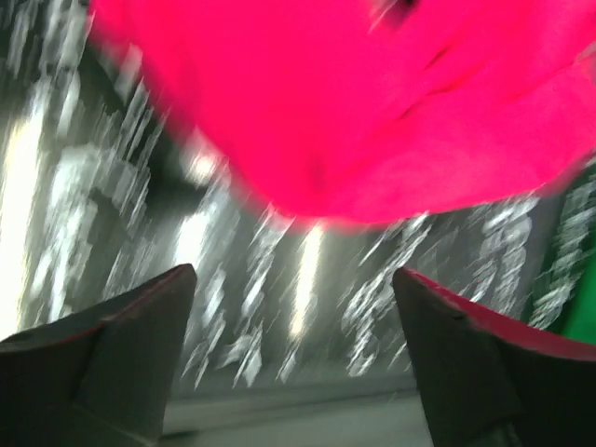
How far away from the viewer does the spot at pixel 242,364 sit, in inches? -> about 12.1 in
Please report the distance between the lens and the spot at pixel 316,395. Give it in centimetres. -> about 35.5 cm
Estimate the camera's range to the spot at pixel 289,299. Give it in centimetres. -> about 31.2 cm
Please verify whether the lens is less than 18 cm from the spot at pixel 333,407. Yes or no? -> no
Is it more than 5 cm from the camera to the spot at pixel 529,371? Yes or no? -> yes
